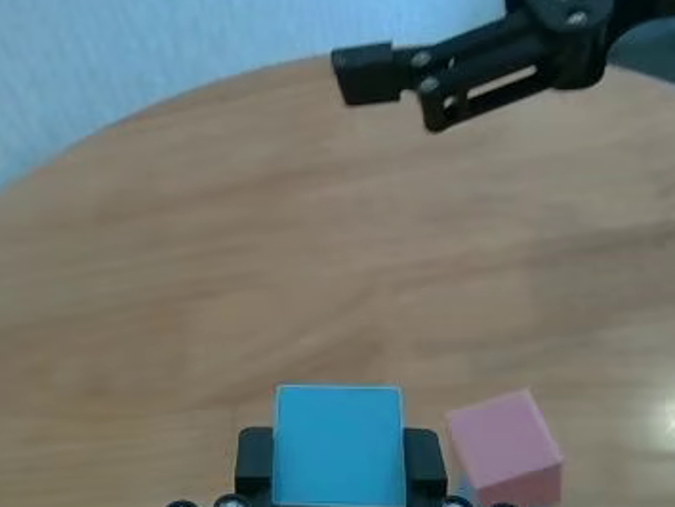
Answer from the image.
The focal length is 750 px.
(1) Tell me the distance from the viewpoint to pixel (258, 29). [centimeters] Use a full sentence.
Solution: Relative to the camera, pixel (258, 29) sits at a depth of 80 centimeters.
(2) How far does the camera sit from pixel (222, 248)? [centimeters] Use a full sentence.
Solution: The z-distance from the camera to pixel (222, 248) is 44 centimeters.
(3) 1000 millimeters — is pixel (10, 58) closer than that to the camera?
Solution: yep
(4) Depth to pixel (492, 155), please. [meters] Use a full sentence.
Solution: Pixel (492, 155) sits 0.45 meters from the camera.
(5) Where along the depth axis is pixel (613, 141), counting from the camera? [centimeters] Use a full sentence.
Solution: Relative to the camera, pixel (613, 141) sits at a depth of 43 centimeters.
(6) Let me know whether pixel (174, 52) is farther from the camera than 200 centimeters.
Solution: nope
